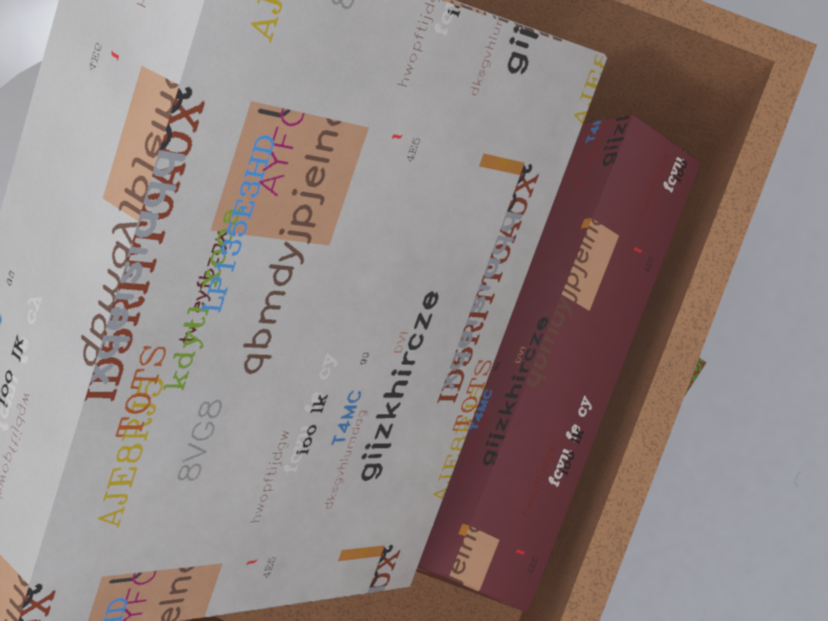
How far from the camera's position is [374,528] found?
17.94 inches

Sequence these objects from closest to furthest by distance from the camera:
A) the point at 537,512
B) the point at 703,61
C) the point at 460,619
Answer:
the point at 537,512
the point at 703,61
the point at 460,619

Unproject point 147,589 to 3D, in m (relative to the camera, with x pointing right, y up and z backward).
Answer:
(-0.077, -0.081, -0.392)

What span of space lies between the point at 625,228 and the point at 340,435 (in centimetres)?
15.0

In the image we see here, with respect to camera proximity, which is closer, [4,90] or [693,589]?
[4,90]

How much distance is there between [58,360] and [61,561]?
0.055 meters

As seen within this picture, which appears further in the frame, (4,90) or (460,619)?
(460,619)

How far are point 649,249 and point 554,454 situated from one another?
0.087 m

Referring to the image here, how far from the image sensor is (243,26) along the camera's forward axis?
0.335 metres

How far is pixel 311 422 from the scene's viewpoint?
412mm

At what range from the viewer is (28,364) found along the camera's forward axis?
0.366m

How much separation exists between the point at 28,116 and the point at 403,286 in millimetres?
121

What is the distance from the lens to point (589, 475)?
1.851 ft

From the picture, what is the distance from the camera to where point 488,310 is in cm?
45.1

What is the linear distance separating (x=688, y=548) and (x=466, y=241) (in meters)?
0.267

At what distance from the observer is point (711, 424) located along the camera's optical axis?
64.2 centimetres

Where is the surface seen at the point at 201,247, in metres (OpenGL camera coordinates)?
(-0.056, 0.017, -0.354)

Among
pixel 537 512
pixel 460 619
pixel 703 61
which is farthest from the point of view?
pixel 460 619

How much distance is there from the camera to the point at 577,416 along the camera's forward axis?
0.498 m

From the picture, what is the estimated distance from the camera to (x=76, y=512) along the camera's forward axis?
1.185 ft

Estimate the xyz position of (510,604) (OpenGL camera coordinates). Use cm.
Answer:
(3.5, -10.6, -48.5)

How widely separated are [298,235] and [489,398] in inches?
5.85
